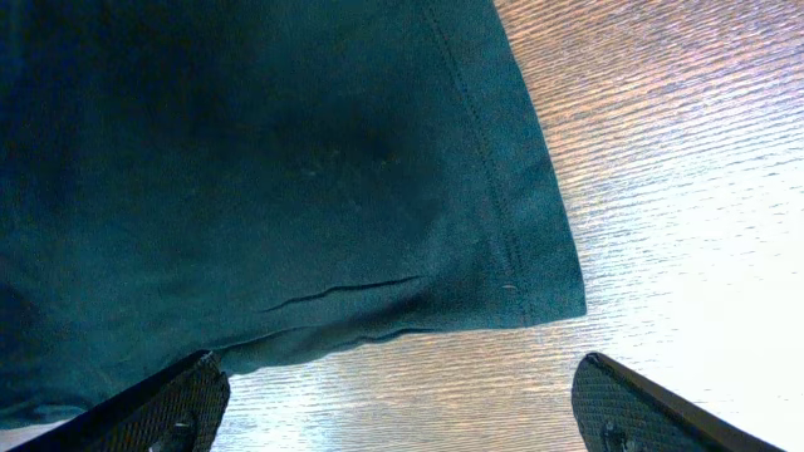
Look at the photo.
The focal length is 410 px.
Input: Shift needed to aim at the dark fabric seen at [280, 200], excluding any forward motion, in centimeters? Count right and down as positive.
Output: [-5.4, -0.4]
Input: Report the depth value at the dark fabric seen at [280, 200]. (in centimeters)
Output: 18.5
